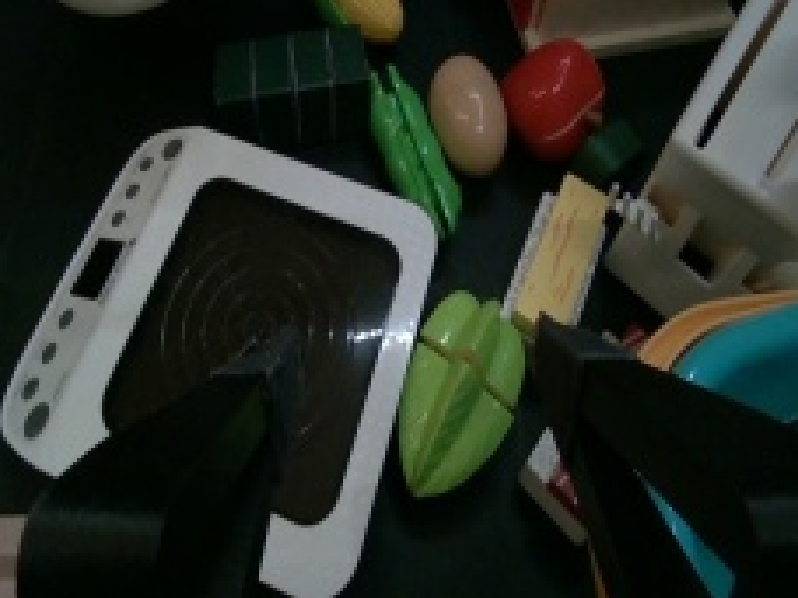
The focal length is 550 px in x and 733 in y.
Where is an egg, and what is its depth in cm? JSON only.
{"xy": [467, 106], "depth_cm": 32.4}
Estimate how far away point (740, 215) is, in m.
0.230
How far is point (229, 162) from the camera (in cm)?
30.9
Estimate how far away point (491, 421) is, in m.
0.253
